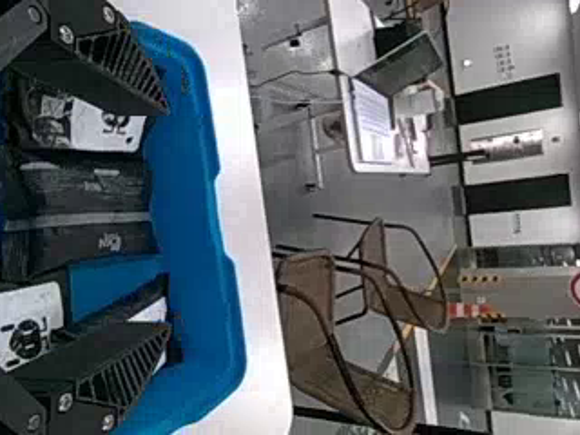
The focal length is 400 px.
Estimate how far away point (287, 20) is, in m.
2.385
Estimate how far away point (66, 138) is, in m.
0.281
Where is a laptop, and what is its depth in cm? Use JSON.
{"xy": [412, 60], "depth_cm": 117.9}
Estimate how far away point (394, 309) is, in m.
1.881
